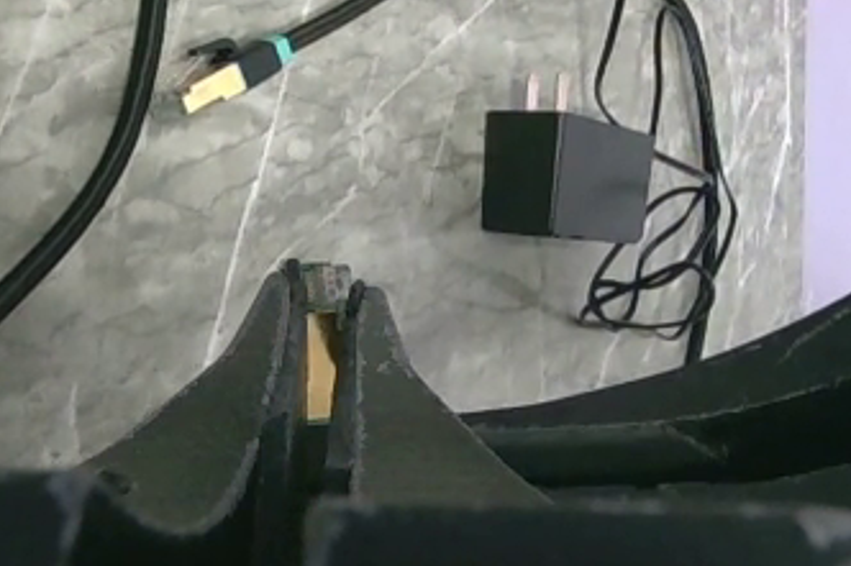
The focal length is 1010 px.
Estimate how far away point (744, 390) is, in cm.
16.7
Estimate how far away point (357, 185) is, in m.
0.31
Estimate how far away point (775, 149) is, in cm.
58.6
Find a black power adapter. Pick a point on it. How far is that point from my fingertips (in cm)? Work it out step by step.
Where the fingertips would meet: at (335, 302), depth ≈ 14.9 cm
Black power adapter: at (565, 177), depth ≈ 34.5 cm
Ahead = object depth - fingertip depth = 34.5 - 14.9 = 19.6 cm
Right of the fingertips ≈ 7.1 cm
Down from the fingertips ≈ -2.0 cm
Straight-line distance = √(ahead² + right² + down²) = √(19.6² + 7.1² + (-2.0)²) = 20.9 cm
